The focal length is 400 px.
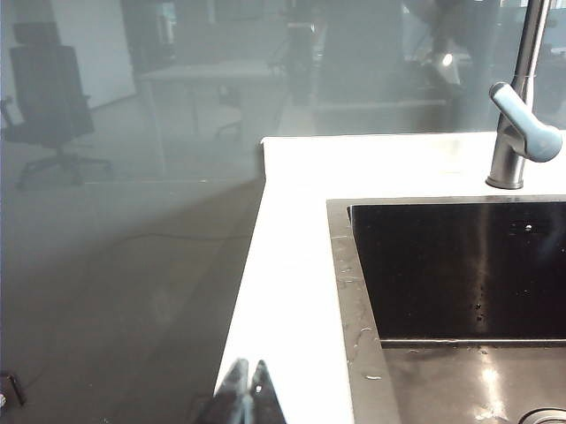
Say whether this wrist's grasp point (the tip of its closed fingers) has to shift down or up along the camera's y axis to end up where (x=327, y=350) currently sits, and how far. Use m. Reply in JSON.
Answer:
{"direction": "down", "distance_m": 0.053}

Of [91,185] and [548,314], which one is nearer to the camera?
[548,314]

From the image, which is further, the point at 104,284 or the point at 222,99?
the point at 104,284

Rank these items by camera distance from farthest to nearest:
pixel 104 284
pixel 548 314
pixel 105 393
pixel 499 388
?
pixel 105 393
pixel 104 284
pixel 548 314
pixel 499 388

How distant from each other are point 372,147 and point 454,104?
0.131 meters

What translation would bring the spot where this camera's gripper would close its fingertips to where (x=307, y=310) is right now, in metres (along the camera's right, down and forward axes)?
(0.022, 0.036, 0.208)

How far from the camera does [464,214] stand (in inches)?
19.06

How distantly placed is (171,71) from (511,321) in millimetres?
577

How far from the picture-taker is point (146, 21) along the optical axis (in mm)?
547

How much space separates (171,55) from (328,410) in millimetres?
511

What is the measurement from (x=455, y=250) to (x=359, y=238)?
0.121 metres

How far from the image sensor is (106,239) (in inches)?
26.78

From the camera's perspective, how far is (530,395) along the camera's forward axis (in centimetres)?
46.0

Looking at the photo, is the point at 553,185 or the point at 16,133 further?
the point at 16,133

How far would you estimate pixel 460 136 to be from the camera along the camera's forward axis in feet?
1.915

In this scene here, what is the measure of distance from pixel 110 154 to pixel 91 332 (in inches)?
14.11

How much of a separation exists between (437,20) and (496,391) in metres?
0.474

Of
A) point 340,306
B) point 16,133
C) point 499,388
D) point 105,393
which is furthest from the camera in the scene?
point 105,393

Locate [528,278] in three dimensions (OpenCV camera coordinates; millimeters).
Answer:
(301, 83, 511)

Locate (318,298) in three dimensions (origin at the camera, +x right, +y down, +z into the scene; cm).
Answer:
(2.2, 6.7, 31.7)

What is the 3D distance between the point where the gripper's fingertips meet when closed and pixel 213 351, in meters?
0.728

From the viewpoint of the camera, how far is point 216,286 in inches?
28.11

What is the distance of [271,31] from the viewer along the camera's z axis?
551 millimetres

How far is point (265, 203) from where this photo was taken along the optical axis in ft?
1.652

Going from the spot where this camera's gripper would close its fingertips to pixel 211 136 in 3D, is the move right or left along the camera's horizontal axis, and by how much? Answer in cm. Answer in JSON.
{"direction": "left", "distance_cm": 11.0}

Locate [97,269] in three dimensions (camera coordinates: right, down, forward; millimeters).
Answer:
(-336, 99, 704)

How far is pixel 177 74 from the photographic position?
22.60 inches
